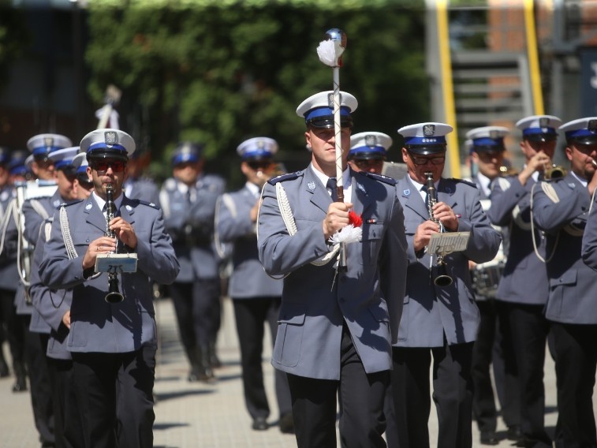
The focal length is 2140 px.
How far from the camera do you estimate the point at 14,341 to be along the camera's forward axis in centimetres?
2412

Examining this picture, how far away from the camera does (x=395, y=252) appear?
12008 mm

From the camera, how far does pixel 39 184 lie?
59.2ft

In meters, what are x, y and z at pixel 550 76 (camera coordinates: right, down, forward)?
(4.97, -2.92, 42.38)

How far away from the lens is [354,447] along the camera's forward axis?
1123 cm

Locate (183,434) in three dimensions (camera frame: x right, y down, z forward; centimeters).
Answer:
(-103, 189, 1925)

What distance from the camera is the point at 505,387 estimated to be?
18.3 meters

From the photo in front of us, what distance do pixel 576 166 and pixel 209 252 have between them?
11056mm

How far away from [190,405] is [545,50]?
66.6 ft

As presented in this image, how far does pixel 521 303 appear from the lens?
16547mm

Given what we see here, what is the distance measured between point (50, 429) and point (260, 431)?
8.64 ft

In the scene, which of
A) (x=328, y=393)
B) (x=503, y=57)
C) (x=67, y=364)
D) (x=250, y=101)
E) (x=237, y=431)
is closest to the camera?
(x=328, y=393)

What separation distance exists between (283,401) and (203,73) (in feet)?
118

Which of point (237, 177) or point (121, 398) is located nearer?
point (121, 398)

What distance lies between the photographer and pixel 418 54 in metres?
68.3

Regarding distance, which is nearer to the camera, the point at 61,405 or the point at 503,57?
the point at 61,405

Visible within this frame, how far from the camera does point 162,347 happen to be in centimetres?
3166

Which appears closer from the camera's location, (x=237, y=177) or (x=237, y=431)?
(x=237, y=431)

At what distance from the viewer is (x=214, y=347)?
87.7 ft

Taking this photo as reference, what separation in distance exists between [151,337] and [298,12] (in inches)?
1618

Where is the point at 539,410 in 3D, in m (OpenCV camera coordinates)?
(1.82, 1.41, 16.22)

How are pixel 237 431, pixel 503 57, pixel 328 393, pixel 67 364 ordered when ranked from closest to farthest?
pixel 328 393 < pixel 67 364 < pixel 237 431 < pixel 503 57

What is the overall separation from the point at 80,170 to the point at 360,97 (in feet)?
138
